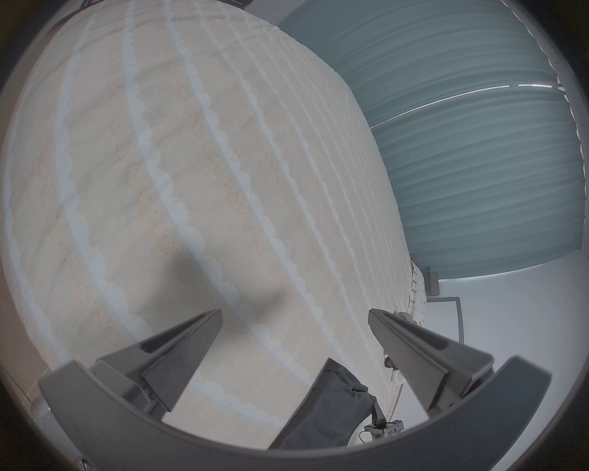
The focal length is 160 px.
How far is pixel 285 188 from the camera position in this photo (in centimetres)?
20.9

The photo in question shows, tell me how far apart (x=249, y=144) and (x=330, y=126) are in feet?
1.005

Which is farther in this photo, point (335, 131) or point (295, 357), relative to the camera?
point (335, 131)

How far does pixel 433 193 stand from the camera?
1086 mm

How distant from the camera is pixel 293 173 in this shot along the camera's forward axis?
0.225 metres

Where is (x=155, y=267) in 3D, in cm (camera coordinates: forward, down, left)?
(9.6, 2.4, 10.3)

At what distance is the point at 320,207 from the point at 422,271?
6.223 feet

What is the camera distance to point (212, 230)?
133mm

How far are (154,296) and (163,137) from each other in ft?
0.444

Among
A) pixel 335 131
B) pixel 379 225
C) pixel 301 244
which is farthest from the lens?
pixel 379 225

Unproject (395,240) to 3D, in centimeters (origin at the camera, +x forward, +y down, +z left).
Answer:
(74.1, 2.4, -52.6)

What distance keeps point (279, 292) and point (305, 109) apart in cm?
36.1

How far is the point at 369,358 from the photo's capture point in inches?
13.67

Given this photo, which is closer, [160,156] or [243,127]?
[160,156]

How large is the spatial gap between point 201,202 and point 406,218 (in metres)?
1.690

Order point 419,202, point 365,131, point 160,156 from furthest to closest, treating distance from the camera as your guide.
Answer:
1. point 419,202
2. point 365,131
3. point 160,156

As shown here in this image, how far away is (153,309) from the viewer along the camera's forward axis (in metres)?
0.088

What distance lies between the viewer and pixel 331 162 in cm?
32.5

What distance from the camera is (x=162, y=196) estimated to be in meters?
0.105

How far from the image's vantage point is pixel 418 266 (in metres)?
1.464

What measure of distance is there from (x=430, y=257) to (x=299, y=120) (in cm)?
184.0

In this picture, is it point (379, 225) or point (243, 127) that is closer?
point (243, 127)

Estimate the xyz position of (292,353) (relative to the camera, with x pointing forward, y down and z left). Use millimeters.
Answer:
(174, 149, 1)
